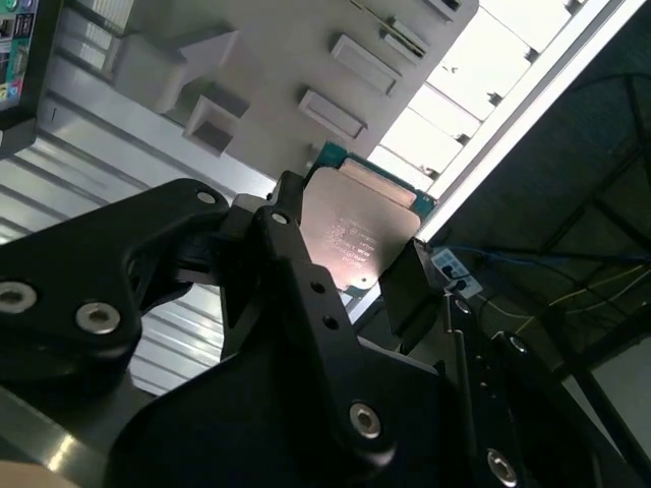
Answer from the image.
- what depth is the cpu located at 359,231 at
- 143 millimeters
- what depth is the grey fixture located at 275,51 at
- 314 millimeters
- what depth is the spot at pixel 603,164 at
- 1180 millimeters
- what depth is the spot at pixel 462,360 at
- 90 millimeters
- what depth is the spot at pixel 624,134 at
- 1136 millimeters
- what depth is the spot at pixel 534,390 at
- 96 millimeters
